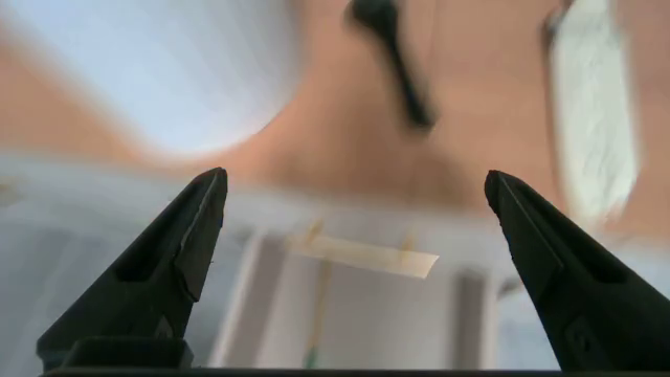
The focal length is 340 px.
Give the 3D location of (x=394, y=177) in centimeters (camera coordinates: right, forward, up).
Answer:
(3.9, 22.5, 0.7)

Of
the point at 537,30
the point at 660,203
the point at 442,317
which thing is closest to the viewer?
the point at 660,203

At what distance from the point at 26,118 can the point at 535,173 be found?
1.341 ft

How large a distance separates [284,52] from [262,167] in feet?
0.256

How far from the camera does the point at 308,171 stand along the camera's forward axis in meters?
0.234

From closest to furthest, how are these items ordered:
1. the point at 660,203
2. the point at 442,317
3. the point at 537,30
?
the point at 660,203 → the point at 537,30 → the point at 442,317

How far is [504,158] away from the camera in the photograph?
22.3cm

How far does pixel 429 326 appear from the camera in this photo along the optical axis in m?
0.554

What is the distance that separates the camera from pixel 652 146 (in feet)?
0.707

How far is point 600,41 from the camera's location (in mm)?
245

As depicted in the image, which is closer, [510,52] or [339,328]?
[510,52]

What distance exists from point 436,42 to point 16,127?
14.41 inches

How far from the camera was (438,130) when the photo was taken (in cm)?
23.9

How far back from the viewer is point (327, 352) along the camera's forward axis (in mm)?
561

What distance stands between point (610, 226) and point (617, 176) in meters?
0.033

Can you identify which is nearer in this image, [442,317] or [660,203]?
[660,203]

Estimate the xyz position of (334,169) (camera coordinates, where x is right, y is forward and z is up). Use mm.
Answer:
(0, 233, 12)

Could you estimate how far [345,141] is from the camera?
9.49 inches

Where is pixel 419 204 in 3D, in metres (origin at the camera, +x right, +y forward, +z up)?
(0.053, 0.215, -0.011)

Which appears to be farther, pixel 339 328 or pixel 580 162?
pixel 339 328

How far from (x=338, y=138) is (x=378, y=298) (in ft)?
1.343

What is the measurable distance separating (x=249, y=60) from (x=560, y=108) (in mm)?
200

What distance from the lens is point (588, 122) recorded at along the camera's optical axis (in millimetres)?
215
